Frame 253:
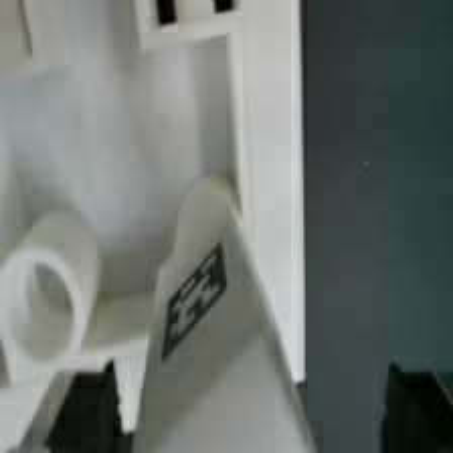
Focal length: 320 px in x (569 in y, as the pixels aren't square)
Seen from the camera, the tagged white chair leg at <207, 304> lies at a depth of 84 millimetres.
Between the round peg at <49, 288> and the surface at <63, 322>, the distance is 13 millimetres.
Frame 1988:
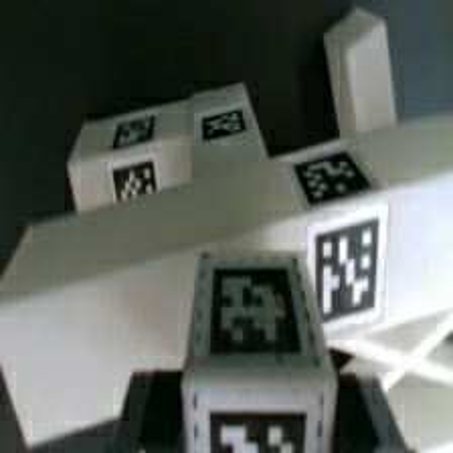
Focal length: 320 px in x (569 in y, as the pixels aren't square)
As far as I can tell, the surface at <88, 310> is 94 millimetres from the camera.
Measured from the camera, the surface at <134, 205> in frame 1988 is 110 millimetres away.
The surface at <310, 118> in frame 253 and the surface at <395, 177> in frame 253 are 50 millimetres apart.
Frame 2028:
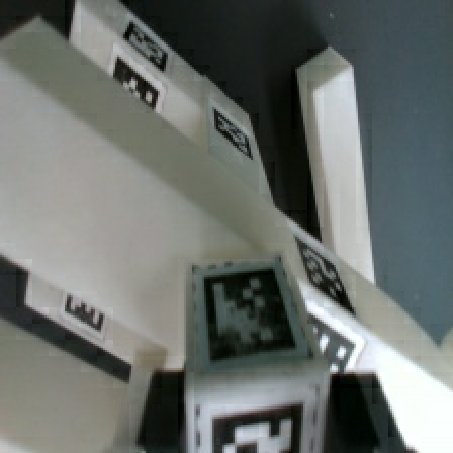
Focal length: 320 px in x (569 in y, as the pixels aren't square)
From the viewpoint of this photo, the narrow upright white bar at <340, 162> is 170 millimetres away.
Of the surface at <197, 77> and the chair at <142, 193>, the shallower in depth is the chair at <142, 193>.
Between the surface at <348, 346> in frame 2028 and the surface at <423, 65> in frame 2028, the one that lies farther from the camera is the surface at <423, 65> in frame 2028.
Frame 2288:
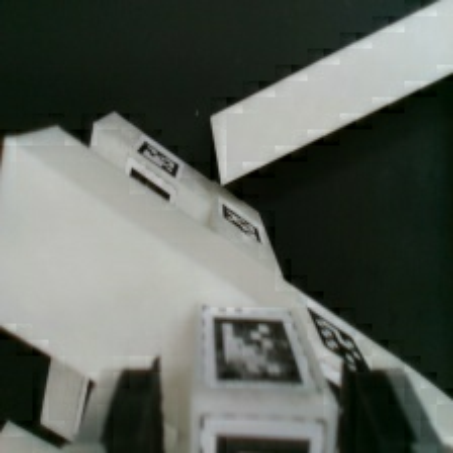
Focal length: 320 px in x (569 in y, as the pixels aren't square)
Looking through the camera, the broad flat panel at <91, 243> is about 95 millimetres away.
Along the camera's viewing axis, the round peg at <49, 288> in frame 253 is 151 millimetres out.
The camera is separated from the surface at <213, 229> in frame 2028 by 95 millimetres.
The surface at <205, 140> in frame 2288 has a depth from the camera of 186 millimetres.
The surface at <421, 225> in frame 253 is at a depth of 171 millimetres.
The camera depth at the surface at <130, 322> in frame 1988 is 96 millimetres.
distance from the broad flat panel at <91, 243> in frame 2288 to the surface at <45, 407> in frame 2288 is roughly 106 millimetres
